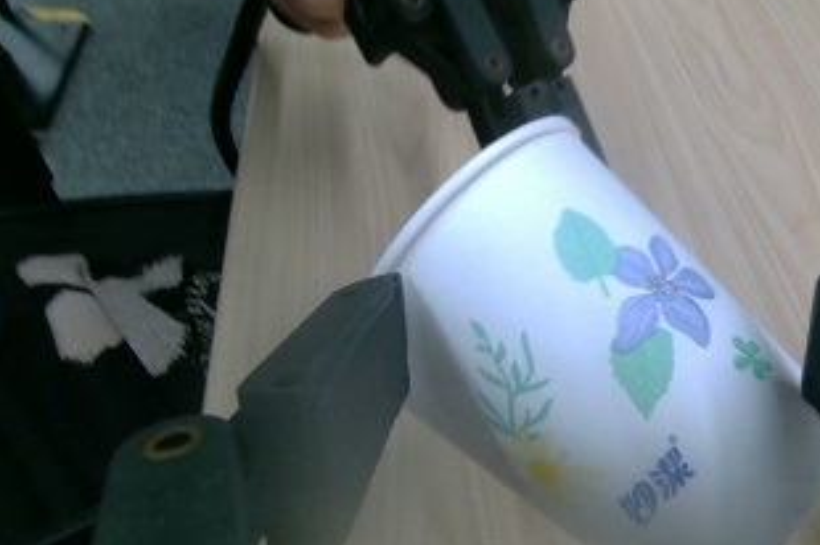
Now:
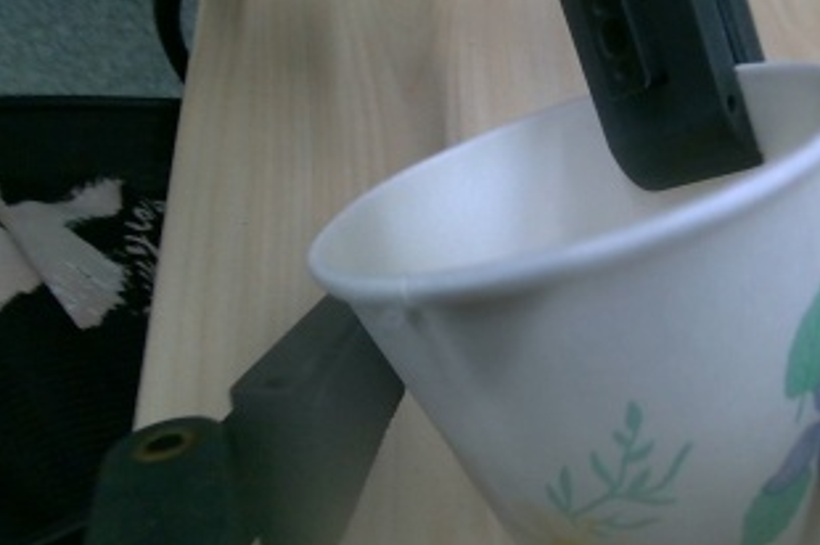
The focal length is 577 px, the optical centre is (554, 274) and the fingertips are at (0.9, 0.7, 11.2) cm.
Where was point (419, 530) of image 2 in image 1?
[418, 511]
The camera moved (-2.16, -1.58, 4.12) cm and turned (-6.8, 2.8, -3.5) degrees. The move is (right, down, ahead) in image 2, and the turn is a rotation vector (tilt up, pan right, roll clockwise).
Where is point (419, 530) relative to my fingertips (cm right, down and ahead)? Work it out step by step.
In image 1: (418, 511)
Lens distortion: small
With the camera's turn undone = (418, 511) rotated by (6.8, -2.8, 3.5) degrees = (382, 428)
Shift in y = 428 - 530 = -102 px
Pixels from centre = 428 - 274 = 154 px
Depth = (focal length * move down - pixels from centre * move ahead) / shift = (577 * (-1.58) - 154 * 4.12) / (-102) = (-911.66 - 634.48) / (-102) = -1546.14 / (-102) = 15.2 cm
Right of the camera = (x - centre x) * depth / focal length = (419 - 554) * 15.2 / 577 = -3.6 cm
Down from the camera = (y - centre y) * depth / focal length = (530 - 274) * 15.2 / 577 = 6.7 cm
Offset = (right, down, depth) - fingertips = (-3.6, 6.7, 15.2) - (0.9, 0.7, 11.2) = (-4.5, 6.0, 4.0) cm
Between the fingers? no
